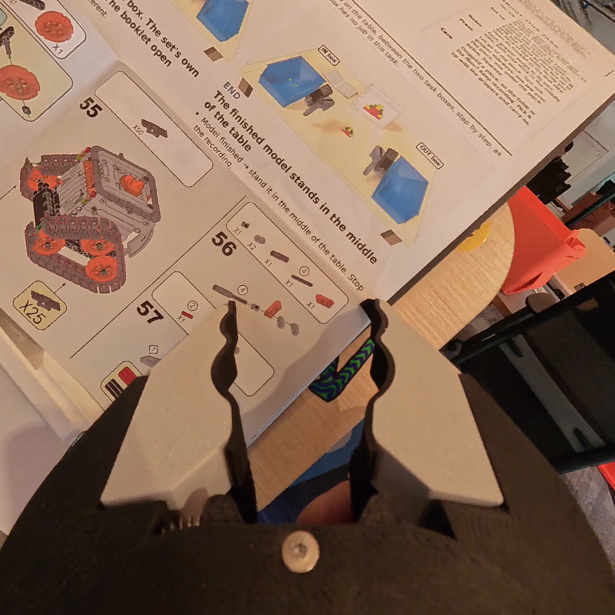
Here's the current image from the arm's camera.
estimated depth of the point at (106, 112):
16.5 cm
estimated depth of the point at (284, 208):
15.7 cm
the point at (369, 444) z distance from camera:
7.2 cm
the point at (519, 472) z-depth:
6.3 cm
